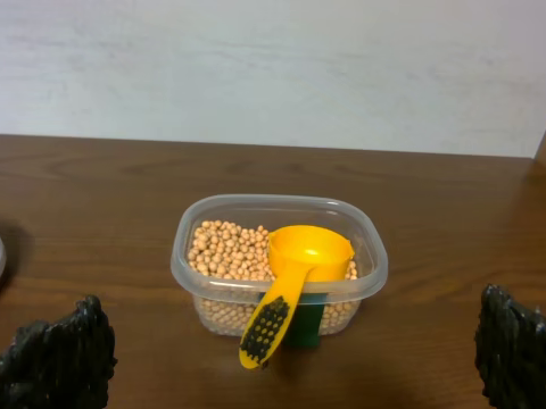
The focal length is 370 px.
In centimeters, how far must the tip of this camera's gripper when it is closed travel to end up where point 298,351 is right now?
20.6

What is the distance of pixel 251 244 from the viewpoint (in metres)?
0.32

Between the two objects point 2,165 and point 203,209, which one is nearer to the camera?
point 203,209

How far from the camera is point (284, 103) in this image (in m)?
0.59

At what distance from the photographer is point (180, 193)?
1.539ft

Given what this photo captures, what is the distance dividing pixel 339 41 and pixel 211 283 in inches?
17.75

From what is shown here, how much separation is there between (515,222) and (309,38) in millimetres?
387

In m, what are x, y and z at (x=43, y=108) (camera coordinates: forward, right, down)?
(0.561, -0.343, -0.144)

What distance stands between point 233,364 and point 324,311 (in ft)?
0.25

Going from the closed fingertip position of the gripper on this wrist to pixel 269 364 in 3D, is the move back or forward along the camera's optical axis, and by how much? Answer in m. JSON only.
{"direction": "forward", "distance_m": 0.179}

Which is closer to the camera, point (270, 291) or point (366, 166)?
point (270, 291)

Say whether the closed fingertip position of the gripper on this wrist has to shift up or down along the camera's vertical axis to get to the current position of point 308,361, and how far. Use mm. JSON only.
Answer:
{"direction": "down", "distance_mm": 84}

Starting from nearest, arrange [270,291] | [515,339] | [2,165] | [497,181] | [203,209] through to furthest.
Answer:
[515,339] < [270,291] < [203,209] < [2,165] < [497,181]

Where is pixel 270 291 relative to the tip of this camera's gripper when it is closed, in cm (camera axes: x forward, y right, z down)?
(13.3, -0.5, 1.9)

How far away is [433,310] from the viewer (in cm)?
33.0

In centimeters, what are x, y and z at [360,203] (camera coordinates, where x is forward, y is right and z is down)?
(48.3, 11.5, -0.1)

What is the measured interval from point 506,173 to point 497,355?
25.33 inches

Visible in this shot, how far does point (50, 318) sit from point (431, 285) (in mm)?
337

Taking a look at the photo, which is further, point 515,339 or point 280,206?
point 280,206

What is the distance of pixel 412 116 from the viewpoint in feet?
2.04

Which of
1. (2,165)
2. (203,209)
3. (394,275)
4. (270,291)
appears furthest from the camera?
(2,165)

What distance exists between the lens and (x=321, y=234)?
1.017ft

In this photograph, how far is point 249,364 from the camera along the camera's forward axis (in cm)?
17.8

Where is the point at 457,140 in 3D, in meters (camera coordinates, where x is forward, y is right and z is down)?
(0.652, 0.334, -0.116)

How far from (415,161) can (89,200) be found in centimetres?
49.6

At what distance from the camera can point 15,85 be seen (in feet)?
1.77

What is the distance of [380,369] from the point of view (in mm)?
275
